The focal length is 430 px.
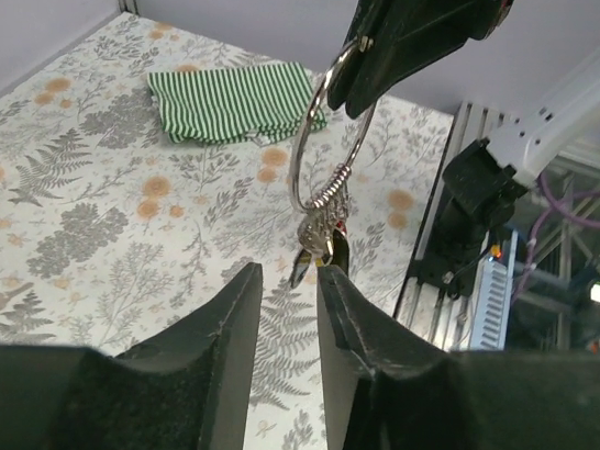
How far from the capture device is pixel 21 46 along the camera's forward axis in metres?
0.73

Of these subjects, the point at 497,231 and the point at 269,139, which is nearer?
the point at 497,231

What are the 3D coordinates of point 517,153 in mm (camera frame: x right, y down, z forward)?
(238, -79, 466)

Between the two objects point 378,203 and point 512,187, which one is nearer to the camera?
point 512,187

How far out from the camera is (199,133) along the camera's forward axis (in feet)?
2.13

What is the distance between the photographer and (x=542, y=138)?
0.45 metres

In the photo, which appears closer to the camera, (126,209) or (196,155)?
(126,209)

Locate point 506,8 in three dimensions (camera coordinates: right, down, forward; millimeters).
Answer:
(99, -104, 202)

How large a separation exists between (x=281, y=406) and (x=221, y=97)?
0.50 meters

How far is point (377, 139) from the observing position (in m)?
0.71

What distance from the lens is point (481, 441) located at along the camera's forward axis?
0.099ft

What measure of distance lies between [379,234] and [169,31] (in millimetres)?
606

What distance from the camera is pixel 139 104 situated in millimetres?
712

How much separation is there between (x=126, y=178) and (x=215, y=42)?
1.251 feet

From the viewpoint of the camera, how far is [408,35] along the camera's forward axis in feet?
0.61

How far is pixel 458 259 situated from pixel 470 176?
0.13 metres

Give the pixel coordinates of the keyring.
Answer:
(293,165)

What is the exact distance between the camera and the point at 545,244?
24.60 inches
